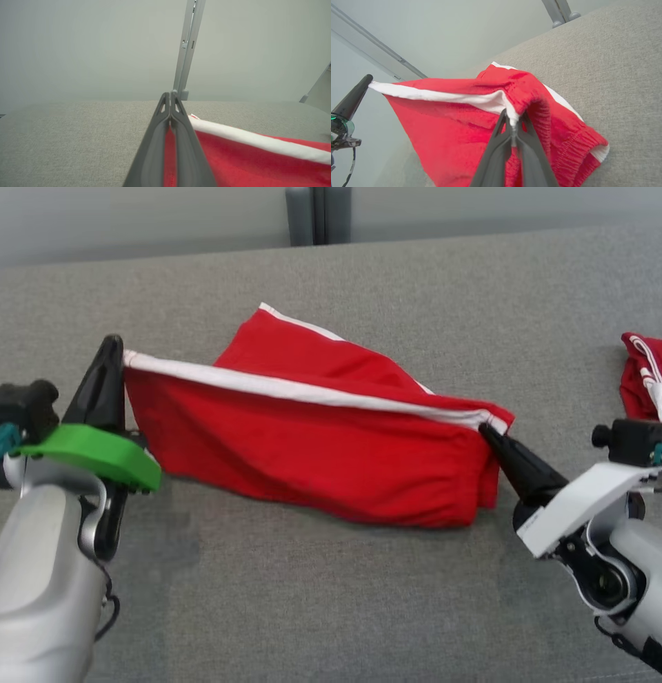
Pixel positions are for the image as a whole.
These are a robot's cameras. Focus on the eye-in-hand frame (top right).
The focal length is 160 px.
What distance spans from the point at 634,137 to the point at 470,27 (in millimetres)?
764

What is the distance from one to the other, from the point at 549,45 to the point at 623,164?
23.0cm

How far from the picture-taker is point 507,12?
0.654 metres

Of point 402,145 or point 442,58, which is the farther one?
point 442,58

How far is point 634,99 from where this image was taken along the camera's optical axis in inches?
5.58

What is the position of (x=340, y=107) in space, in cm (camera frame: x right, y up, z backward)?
(-23.9, -2.2, -25.5)

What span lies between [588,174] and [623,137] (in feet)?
0.148

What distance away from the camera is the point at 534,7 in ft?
1.979

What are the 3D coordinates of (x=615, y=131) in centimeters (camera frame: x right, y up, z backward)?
(10.7, -3.5, -13.6)

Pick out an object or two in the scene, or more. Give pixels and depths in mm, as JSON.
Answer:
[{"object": "table", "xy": [642, 81], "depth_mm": 147}]

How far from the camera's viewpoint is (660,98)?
0.128 m

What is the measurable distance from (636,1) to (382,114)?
3.828ft

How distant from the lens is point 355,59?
1002 mm

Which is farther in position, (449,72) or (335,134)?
(449,72)

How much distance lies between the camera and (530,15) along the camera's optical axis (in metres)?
0.631

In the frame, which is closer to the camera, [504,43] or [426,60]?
[504,43]

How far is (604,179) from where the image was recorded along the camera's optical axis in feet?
0.400

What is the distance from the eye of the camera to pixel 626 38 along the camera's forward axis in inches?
7.50
